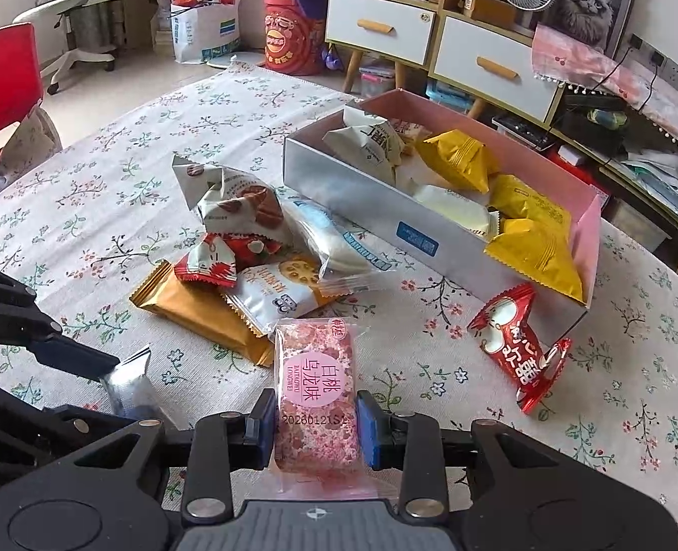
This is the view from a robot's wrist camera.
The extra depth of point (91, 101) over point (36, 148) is 81.5 cm.
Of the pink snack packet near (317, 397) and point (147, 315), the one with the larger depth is point (147, 315).
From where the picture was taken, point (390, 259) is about 26.5 cm away.
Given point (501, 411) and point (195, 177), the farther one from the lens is point (195, 177).
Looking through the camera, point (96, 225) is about 26.8 cm away.
